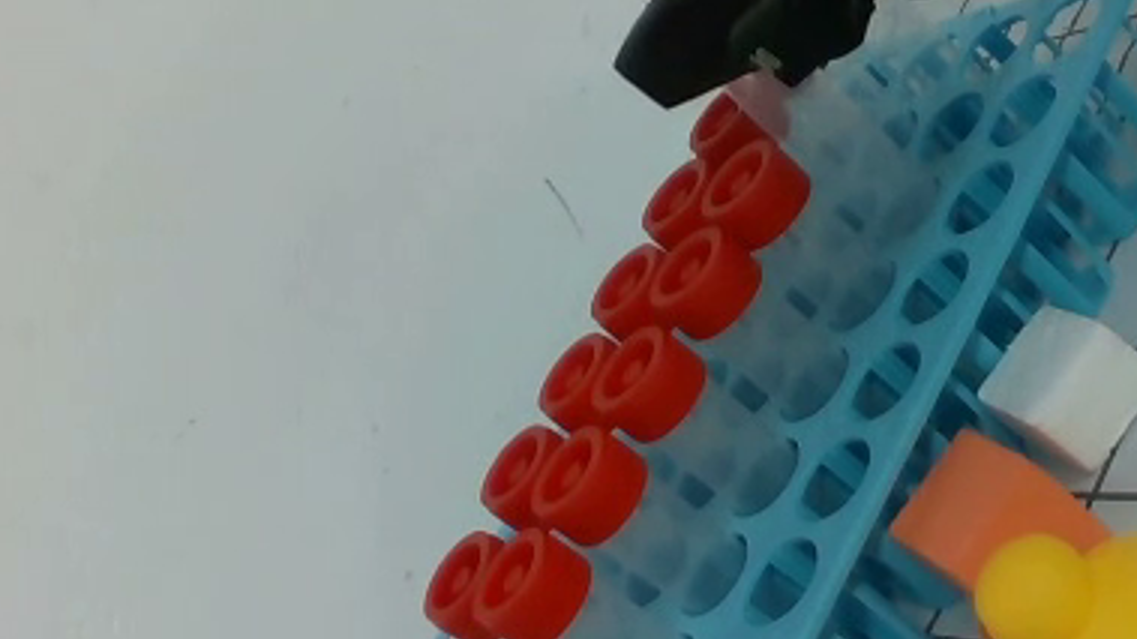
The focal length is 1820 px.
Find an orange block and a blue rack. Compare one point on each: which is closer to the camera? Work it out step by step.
Orange block: pixel (988, 493), depth: about 45.7 cm
Blue rack: pixel (1015, 100), depth: about 54.5 cm
Comparison: 45.7 < 54.5
Closer to the camera: orange block
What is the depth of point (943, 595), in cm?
49.8
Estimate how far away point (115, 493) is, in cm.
60.2
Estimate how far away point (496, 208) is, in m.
0.691
